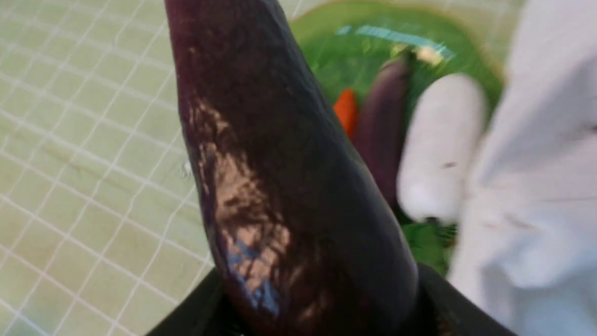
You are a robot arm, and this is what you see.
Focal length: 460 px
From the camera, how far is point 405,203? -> 13.2 inches from the camera.
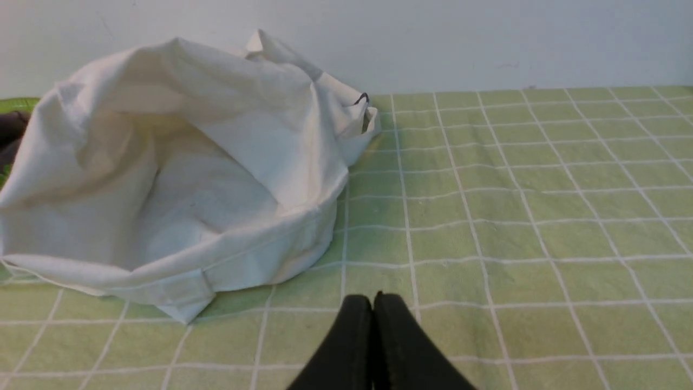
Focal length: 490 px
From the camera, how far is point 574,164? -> 17.4 inches from the camera.
